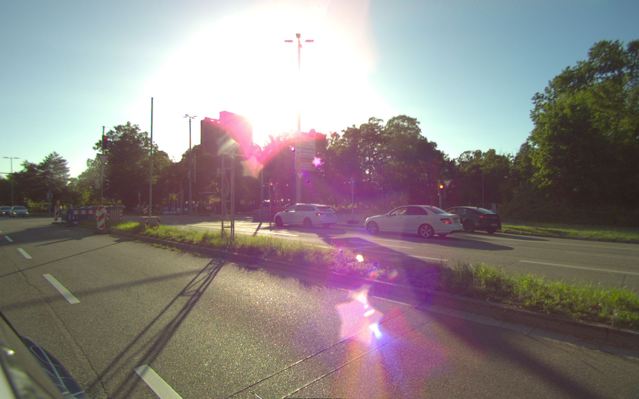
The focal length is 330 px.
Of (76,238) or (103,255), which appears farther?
(76,238)

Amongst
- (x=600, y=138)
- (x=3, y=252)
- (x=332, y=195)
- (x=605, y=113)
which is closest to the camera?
(x=3, y=252)

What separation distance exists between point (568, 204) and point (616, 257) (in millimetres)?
16732

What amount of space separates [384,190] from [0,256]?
220ft

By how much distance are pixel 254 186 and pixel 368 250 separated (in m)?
55.0

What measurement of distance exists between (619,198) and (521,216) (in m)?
5.99

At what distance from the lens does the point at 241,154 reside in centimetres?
989

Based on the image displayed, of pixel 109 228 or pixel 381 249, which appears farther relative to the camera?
pixel 109 228

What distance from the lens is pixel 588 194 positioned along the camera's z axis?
22251mm

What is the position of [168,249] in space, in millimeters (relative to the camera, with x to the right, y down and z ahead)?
(-4637, 1569, 10556)

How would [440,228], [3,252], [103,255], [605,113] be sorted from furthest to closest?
[605,113] > [440,228] > [3,252] > [103,255]

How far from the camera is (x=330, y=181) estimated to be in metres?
69.5

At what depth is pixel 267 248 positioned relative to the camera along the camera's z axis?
8.27 m

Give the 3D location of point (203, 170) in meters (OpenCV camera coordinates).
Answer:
(-21.86, -5.43, 65.42)

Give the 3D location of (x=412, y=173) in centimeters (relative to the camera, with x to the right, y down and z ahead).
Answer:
(2239, -561, 7582)

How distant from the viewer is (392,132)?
240 feet

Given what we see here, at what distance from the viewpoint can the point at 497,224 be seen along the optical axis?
17547 millimetres

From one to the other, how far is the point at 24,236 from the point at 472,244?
63.0 feet

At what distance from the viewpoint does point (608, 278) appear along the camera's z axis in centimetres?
633

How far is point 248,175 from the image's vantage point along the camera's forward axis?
6349cm

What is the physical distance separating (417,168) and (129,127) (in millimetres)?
62354

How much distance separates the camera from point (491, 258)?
8.52m
